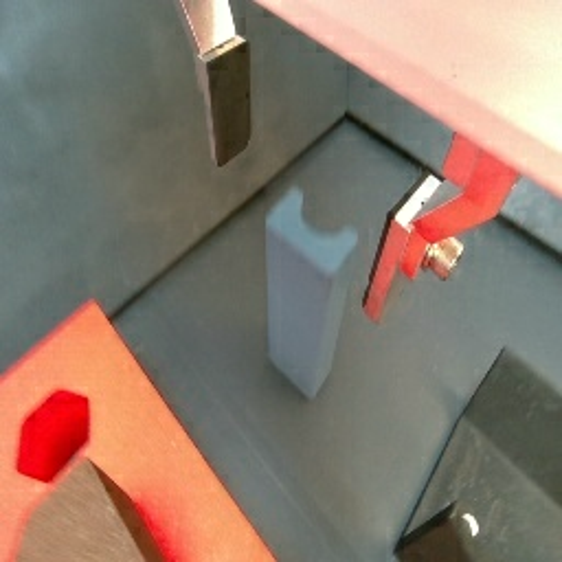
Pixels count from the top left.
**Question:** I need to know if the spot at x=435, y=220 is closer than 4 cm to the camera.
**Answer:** No

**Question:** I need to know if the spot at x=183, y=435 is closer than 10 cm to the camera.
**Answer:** No

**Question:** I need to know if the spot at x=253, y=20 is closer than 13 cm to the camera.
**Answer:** No

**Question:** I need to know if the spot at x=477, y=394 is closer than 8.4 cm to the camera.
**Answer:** No

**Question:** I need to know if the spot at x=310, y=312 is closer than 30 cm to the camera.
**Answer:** Yes

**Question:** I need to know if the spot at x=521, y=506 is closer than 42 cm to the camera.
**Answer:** Yes

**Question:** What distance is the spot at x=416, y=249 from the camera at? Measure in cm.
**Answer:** About 10.8 cm

